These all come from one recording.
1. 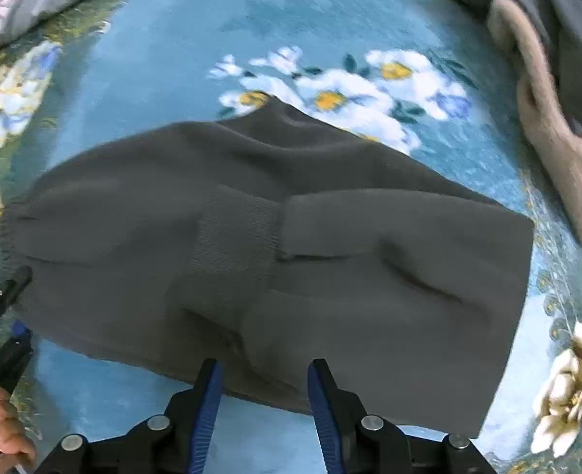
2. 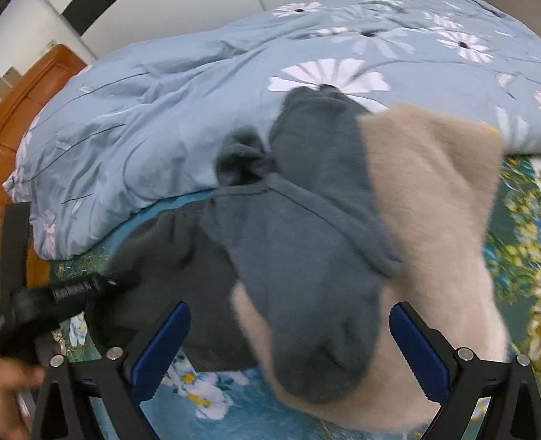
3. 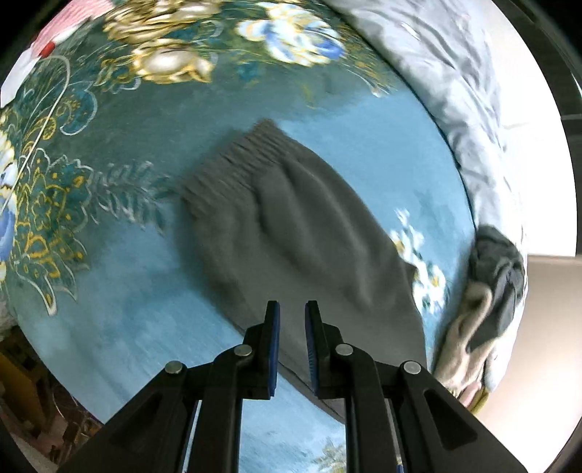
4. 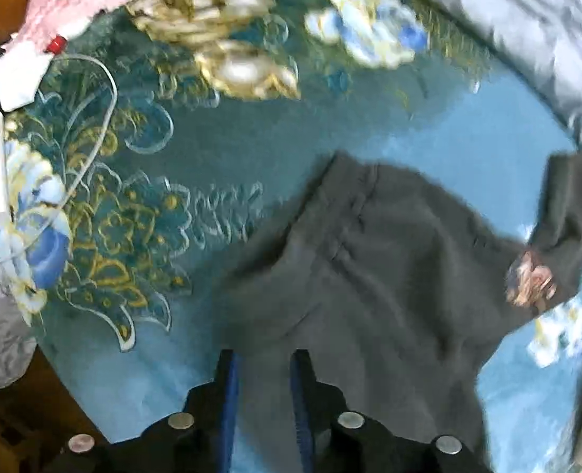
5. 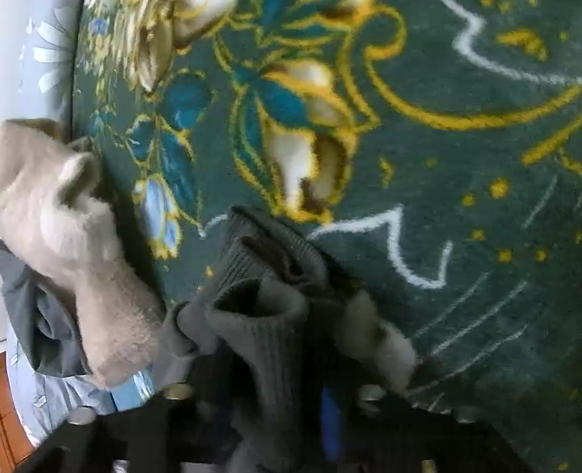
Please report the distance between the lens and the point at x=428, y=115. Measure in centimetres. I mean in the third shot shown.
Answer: 36.0 cm
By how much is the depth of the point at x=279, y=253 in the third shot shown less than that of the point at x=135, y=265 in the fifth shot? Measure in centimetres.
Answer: 5.0 cm
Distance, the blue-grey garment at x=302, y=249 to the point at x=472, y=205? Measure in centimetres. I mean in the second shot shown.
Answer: 17.8 cm
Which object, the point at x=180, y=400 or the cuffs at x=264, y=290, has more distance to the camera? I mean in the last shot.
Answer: the cuffs at x=264, y=290
